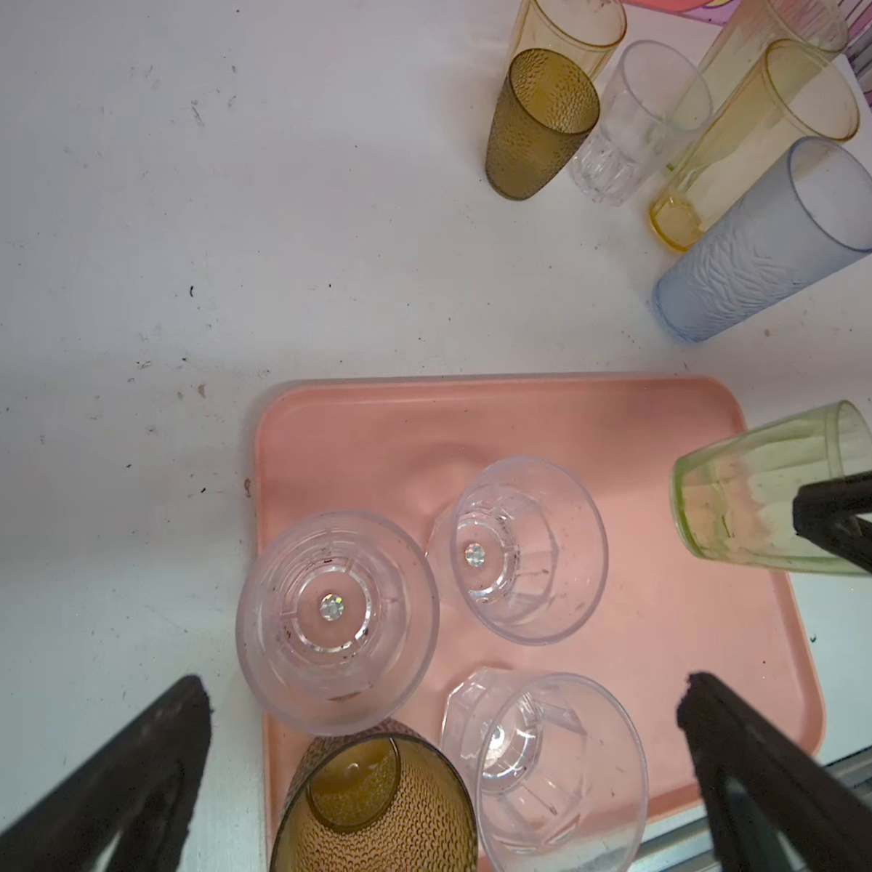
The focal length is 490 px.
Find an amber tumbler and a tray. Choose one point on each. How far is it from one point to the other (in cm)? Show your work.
Amber tumbler: pixel (550, 104), depth: about 38.9 cm
Tray: pixel (376, 446), depth: about 32.1 cm
Gap across the image: about 28.3 cm
Depth gap = 38.9 - 32.1 = 6.8 cm
Straight-line distance = sqrt(gap across the image^2 + depth gap^2) = sqrt(28.3^2 + 6.8^2) = 29.1 cm
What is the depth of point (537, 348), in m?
0.383
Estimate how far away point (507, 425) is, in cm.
35.4
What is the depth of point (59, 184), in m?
0.313
